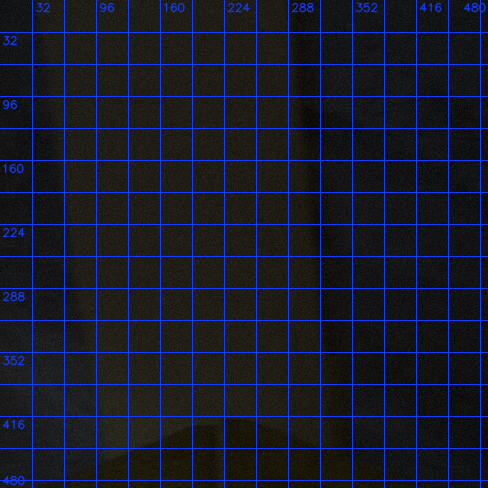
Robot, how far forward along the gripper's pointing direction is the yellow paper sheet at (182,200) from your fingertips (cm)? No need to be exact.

The yellow paper sheet at (182,200): 5 centimetres.

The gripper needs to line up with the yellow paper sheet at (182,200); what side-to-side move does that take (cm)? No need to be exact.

About 1 centimetre to the left, I think.

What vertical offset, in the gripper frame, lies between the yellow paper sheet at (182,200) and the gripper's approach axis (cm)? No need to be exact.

Target offset 3 centimetres up.

